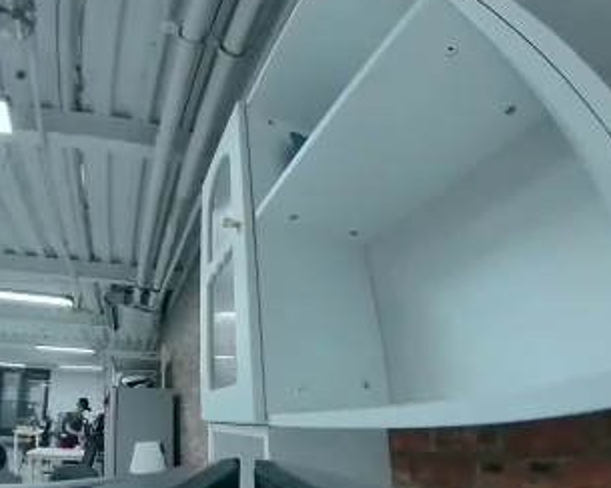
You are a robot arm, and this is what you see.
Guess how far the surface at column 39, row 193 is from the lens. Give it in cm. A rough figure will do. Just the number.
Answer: 192
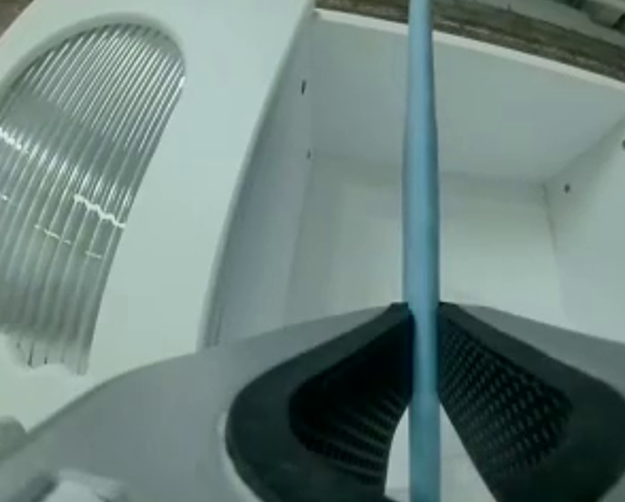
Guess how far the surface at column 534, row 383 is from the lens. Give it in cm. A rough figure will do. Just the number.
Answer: 6
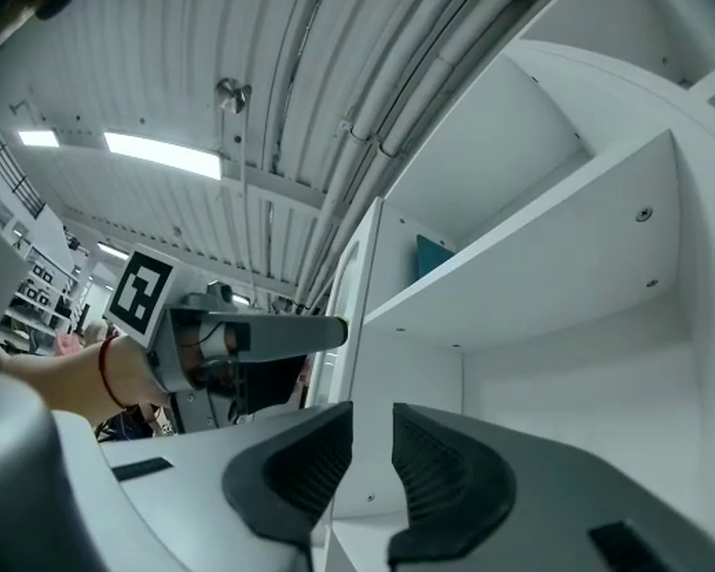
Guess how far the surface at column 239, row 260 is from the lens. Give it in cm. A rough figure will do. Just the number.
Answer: 296
